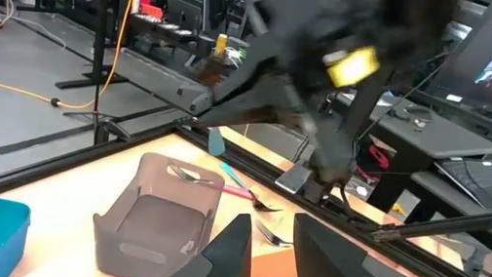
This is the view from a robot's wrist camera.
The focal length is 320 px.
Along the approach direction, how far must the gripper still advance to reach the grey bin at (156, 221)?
It's 34.1 centimeters.
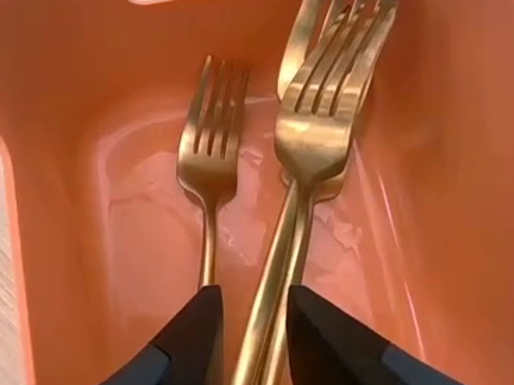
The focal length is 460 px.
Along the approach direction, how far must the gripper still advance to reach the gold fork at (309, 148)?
It's 3.3 centimeters.
